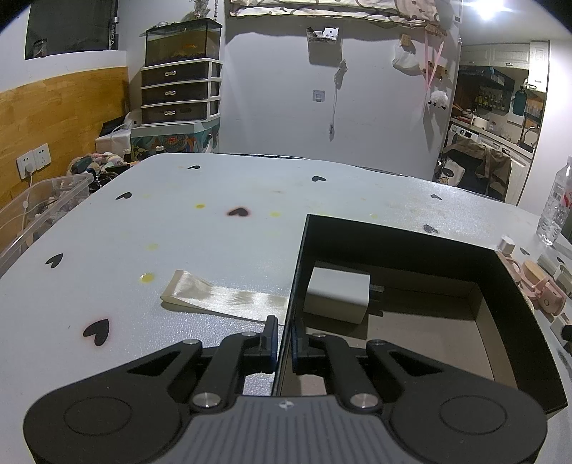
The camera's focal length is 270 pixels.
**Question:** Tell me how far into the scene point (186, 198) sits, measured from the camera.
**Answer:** About 387 millimetres.

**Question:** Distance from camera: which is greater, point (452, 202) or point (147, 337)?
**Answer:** Point (452, 202).

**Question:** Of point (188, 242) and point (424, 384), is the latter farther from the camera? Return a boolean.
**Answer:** False

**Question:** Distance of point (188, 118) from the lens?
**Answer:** About 956 millimetres.

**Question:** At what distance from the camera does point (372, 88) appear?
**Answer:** About 1000 millimetres.

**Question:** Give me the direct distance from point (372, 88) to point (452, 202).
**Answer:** About 849 millimetres.

